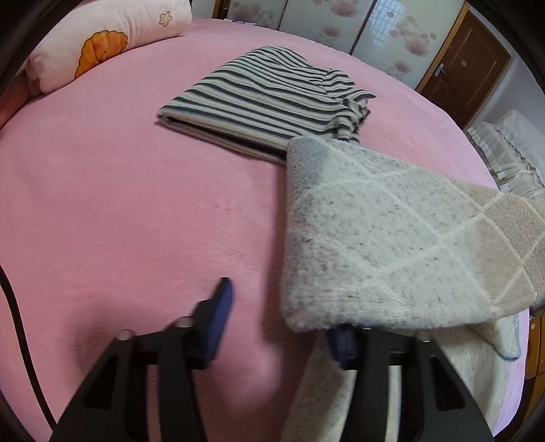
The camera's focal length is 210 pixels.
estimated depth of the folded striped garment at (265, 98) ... 0.201 meters
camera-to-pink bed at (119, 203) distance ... 0.126 meters
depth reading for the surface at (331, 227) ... 0.109 meters
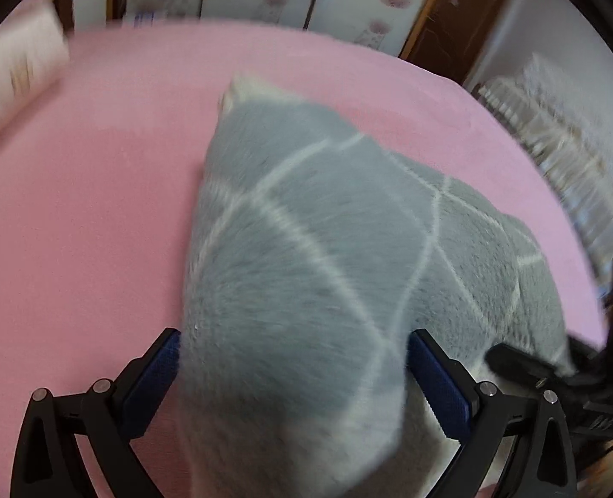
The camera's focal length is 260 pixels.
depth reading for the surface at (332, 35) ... 1.270 meters
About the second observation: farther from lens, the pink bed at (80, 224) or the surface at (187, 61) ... the surface at (187, 61)
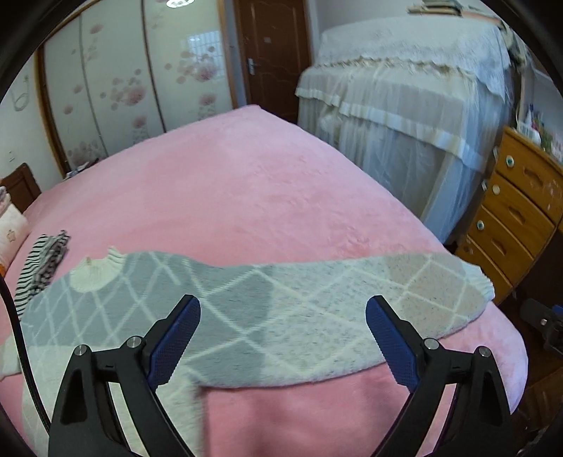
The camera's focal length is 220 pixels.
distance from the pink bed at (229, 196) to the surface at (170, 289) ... 0.228 meters
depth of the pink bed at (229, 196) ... 0.425 meters
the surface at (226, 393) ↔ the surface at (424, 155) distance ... 0.981 meters
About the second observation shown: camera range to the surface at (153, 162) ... 0.246 meters
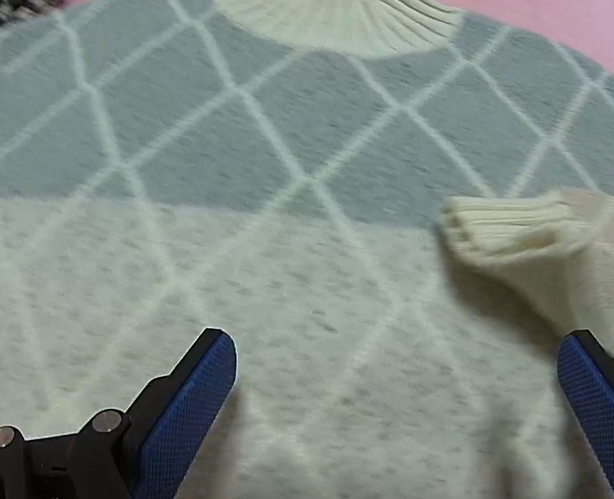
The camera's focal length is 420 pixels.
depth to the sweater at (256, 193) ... 0.182 meters
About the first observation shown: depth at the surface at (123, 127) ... 0.170 meters
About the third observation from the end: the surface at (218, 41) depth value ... 0.581 meters
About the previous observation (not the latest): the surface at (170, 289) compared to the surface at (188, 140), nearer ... the surface at (170, 289)
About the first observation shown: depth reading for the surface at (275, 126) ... 0.182 meters
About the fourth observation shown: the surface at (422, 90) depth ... 0.213 meters
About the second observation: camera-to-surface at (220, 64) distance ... 0.458 meters
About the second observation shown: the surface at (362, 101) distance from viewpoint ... 0.475 meters
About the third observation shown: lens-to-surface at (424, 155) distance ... 0.706 meters
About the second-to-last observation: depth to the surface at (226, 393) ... 0.178 meters
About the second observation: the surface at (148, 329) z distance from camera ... 0.136 meters
